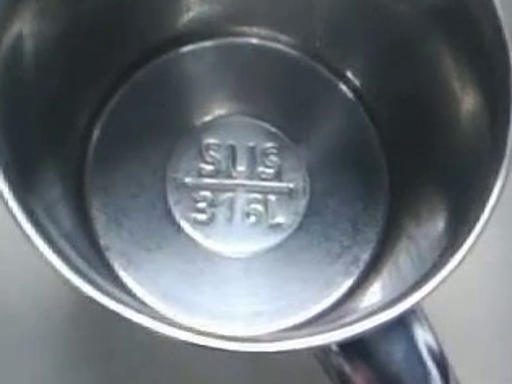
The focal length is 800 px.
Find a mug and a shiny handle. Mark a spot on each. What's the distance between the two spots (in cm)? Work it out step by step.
Mug: at (251, 144), depth ≈ 20.1 cm
Shiny handle: at (395, 378), depth ≈ 13.1 cm
Difference across the image ≈ 6.0 cm
Depth difference = 20.1 - 13.1 = 7.0 cm
Distance = √(difference across the image² + depth difference²) = √(6.0² + 7.0²) = 9.2 cm
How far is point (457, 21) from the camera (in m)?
0.141
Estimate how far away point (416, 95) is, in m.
0.171
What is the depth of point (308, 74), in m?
0.204
